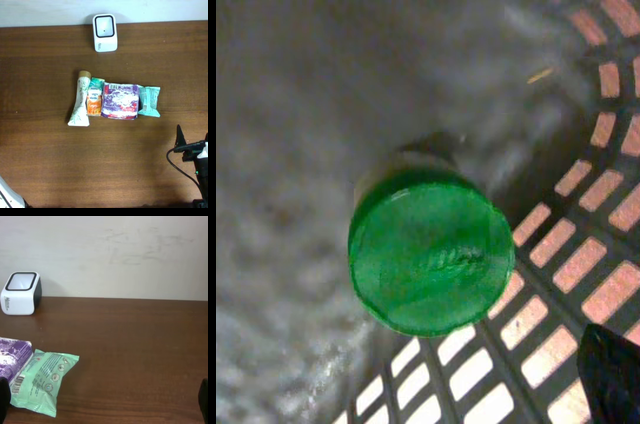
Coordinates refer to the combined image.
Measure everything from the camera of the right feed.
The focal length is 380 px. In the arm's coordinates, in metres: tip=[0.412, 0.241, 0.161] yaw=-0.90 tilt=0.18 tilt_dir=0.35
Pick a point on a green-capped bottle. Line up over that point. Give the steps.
Green-capped bottle: pixel (430, 250)
Where the gripper would land: (382, 263)
Error right in the picture ~ 0.018 m
Error up in the picture ~ 0.005 m
Picture right, in the arm's axes = (cos(yaw), sin(yaw)) = (cos(-0.90), sin(-0.90)) = (0.622, -0.783)
Picture up, in the arm's axes = (-sin(yaw), cos(yaw)) = (0.783, 0.622)
Move = error right * picture right + error up * picture up = 0.018 * (0.622, -0.783) + 0.005 * (0.783, 0.622) = (0.015, -0.011) m
Goal = tip + move = (0.412, 0.241) + (0.015, -0.011) = (0.427, 0.230) m
Distance to move = sqrt(0.015**2 + (-0.011)**2) = 0.019 m
Already lined up (within 0.02 m)? 0.019 < 0.02, so yes
